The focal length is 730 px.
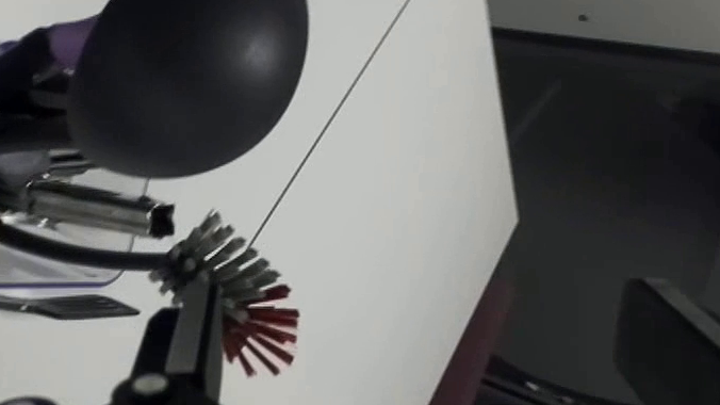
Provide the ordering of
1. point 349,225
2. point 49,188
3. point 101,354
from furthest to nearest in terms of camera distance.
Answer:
point 349,225 → point 101,354 → point 49,188

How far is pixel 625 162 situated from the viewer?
2.486 m

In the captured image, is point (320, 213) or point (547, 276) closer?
point (320, 213)

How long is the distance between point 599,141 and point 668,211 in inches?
12.82

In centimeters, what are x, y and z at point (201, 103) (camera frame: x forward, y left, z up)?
(20.2, 4.4, 2.8)

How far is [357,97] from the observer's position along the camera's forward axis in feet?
2.795

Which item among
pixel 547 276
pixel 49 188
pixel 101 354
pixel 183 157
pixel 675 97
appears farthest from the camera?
pixel 675 97

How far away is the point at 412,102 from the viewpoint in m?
0.975

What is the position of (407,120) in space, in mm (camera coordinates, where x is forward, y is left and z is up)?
(977, -60, 107)

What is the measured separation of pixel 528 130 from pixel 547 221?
0.359 m

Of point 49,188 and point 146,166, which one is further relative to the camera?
point 49,188

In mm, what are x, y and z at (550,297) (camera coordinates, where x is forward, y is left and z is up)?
(2307, -575, -293)

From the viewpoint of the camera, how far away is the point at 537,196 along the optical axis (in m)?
2.486

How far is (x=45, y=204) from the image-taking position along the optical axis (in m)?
0.350

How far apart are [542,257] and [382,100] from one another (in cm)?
159.6

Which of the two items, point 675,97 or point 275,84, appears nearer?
point 275,84

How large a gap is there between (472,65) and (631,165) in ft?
5.052

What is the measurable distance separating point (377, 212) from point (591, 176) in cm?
168.5

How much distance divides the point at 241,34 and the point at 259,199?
0.542 m

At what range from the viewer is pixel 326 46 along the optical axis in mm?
769

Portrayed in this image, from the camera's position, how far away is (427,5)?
94.2 centimetres

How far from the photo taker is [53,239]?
372 mm

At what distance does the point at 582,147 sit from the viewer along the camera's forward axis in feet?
8.353
